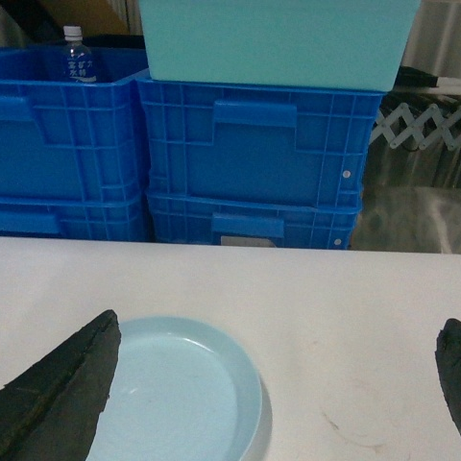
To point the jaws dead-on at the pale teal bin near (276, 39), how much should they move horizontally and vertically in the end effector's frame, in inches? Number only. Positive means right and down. [0.9, -2.0]
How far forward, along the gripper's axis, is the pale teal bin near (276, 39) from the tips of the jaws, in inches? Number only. 16.4
